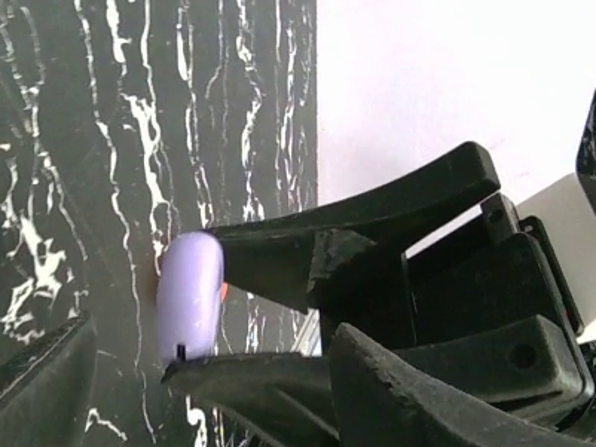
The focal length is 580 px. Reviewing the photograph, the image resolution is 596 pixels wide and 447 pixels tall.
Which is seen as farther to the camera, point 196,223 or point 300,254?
point 196,223

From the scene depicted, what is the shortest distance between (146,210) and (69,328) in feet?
0.619

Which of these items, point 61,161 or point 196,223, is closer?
point 61,161

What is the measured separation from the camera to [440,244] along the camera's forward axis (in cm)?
24.0

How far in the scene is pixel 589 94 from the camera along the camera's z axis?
0.650m

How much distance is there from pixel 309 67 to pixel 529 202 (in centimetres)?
44.9

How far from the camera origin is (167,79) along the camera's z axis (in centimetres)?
31.9

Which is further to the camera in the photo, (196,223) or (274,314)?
(274,314)

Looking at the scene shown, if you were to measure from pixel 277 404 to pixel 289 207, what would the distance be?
0.402m

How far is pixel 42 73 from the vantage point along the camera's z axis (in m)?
0.217

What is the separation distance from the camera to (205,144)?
1.241 ft

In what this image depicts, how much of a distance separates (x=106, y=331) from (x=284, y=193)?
32.4 cm

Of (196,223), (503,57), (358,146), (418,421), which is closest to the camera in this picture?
(418,421)

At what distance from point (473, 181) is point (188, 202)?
0.191m

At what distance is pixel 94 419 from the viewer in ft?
0.879

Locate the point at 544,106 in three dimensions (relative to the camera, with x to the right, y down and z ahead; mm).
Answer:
(259, -123, 664)

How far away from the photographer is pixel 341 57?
69.4 centimetres

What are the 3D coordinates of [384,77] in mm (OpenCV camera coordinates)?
(96, -165, 693)

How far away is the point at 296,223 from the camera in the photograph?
0.747 ft

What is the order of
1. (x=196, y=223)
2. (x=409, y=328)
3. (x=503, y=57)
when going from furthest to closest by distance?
(x=503, y=57)
(x=196, y=223)
(x=409, y=328)

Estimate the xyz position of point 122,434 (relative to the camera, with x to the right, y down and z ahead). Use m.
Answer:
(-0.093, 0.113, 0.296)

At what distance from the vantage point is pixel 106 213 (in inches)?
10.55

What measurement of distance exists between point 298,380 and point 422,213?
79mm
